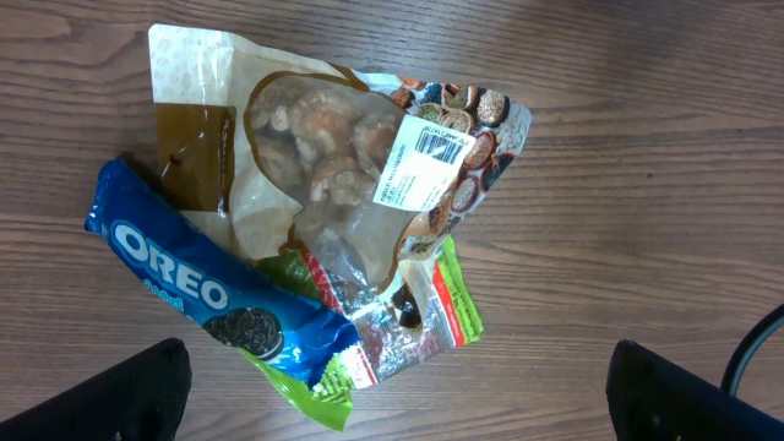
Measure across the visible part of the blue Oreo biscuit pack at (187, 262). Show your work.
Actual size ≈ 18.0 cm
Endpoints: (95, 197), (328, 362)
Size in the image = √((328 - 95)² + (362 - 197)²) = 286 px
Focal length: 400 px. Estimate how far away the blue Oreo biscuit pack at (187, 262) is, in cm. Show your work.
Depth = focal length · actual size / size in the image = 400 · 18.0 / 286 = 25.2 cm
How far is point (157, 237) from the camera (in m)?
0.231
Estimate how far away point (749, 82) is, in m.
0.312
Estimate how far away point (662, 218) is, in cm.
33.7
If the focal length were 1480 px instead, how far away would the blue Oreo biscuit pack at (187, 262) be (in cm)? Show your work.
Depth = focal length · actual size / size in the image = 1480 · 18.0 / 286 = 93.1 cm
